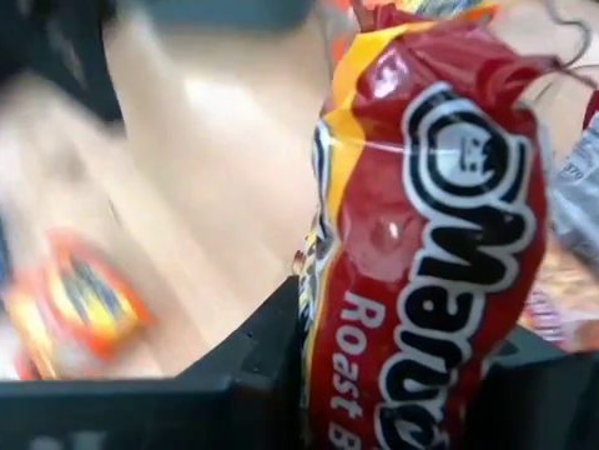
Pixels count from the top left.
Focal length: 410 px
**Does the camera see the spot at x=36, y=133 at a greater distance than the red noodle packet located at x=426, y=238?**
yes

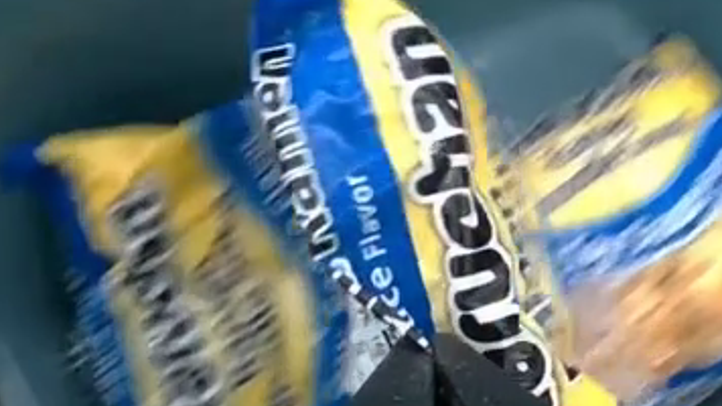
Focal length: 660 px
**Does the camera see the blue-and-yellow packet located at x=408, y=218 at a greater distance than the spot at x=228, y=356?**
no

